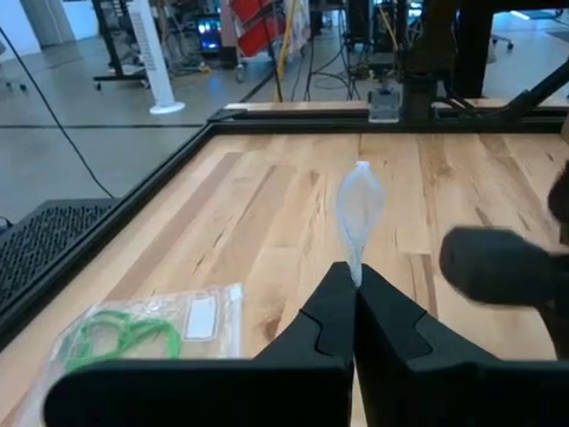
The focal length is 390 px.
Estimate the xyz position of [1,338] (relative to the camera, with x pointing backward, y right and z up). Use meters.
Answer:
(-0.346, -0.240, -0.107)

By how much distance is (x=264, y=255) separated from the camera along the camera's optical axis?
1.329ft

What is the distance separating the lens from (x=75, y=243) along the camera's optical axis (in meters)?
0.44

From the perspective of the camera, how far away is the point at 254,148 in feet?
2.12

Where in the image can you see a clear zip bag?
(358, 211)

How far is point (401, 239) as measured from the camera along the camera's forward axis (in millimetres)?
400

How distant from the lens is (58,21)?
17.230 feet

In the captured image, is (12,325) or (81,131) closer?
(12,325)

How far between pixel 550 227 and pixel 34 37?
6.31 metres

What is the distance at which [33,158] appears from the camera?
2.90m

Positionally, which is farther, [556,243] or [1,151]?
[1,151]

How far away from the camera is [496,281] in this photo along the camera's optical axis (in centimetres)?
17.3

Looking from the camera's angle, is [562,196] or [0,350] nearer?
[562,196]

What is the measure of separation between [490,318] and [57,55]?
6.37m

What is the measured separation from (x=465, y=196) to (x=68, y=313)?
44.4cm

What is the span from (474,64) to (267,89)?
2967 mm

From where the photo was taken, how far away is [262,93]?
3577 mm

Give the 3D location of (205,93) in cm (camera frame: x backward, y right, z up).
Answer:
(-385.8, -76.3, 118.1)
